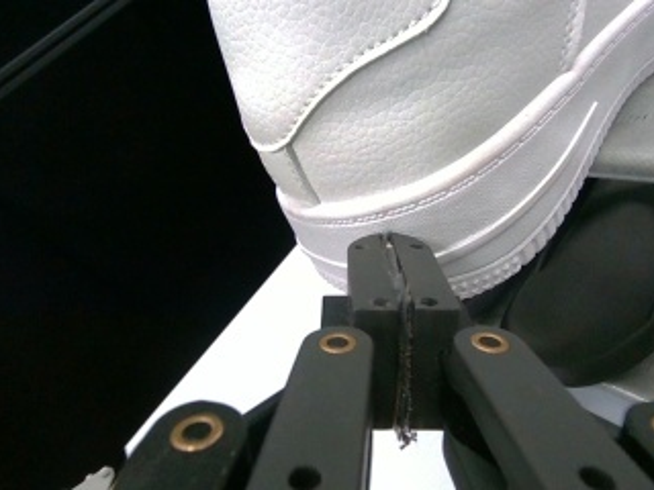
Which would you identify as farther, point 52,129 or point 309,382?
point 52,129

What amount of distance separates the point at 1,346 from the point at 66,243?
0.259m

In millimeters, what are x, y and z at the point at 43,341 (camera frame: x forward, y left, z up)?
(1053, 655, -225)

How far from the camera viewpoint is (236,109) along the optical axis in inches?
46.82

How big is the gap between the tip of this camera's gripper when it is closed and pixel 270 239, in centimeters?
121.6

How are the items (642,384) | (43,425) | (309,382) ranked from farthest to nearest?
(43,425) → (642,384) → (309,382)

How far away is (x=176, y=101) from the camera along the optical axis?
1.093 meters

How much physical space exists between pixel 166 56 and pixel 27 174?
40.1 cm

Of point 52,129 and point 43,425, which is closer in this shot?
point 52,129

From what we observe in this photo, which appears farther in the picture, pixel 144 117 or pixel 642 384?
pixel 144 117

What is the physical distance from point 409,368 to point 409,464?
0.865 feet

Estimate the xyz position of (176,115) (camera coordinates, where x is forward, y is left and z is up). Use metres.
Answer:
(1.101, 0.366, 0.318)

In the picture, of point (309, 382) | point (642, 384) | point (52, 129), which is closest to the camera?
point (309, 382)

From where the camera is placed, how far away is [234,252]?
49.61 inches

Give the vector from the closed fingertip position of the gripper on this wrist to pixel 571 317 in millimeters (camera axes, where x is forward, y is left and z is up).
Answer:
(160, -140, -39)

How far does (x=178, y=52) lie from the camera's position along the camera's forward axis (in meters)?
1.068

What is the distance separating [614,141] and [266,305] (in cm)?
44.3

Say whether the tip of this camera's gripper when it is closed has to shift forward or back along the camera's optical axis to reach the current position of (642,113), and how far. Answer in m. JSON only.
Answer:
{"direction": "forward", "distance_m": 0.030}

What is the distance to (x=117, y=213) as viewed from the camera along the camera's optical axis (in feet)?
3.554

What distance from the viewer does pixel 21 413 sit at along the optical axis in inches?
41.35

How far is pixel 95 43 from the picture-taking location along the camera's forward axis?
957mm

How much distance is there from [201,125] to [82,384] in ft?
2.324

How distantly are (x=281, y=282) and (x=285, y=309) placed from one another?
0.167 feet

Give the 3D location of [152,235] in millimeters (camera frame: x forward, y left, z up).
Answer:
(1136, 438, 23)

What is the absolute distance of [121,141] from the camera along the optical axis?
3.428 feet

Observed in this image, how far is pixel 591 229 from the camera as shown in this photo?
31.1 centimetres

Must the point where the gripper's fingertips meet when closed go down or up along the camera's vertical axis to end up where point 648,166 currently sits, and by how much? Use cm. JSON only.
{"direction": "up", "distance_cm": 3.0}
